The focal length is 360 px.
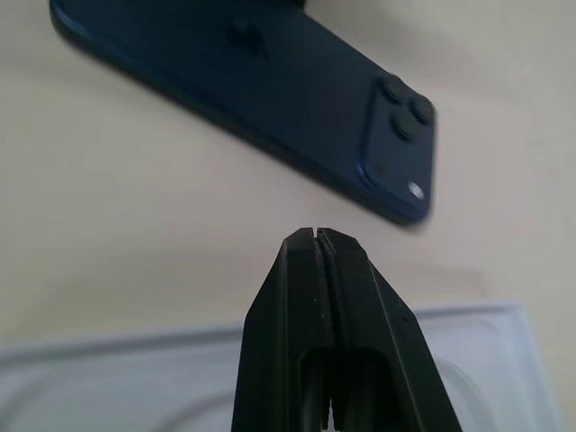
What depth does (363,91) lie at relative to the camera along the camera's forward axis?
162 mm

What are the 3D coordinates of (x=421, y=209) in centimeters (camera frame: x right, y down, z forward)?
(5.9, -0.3, 15.2)

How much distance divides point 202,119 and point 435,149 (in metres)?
0.118

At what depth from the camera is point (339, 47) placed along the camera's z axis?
16.5 centimetres

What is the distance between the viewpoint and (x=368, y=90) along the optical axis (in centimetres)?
16.4

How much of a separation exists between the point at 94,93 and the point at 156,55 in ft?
0.085

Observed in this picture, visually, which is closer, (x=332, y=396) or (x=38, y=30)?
(x=332, y=396)

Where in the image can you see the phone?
(270,99)

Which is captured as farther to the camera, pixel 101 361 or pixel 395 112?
pixel 395 112

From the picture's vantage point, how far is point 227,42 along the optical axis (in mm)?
137

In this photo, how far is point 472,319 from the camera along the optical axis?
14.2 centimetres

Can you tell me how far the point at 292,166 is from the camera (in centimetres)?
13.6

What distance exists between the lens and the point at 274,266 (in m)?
0.078

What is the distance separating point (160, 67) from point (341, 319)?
10.6 cm

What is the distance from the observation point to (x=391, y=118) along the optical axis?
0.163 meters

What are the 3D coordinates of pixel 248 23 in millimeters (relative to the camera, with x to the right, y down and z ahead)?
(-14, -79, 145)

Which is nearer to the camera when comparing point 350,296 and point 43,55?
point 350,296

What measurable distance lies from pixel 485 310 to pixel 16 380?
159mm
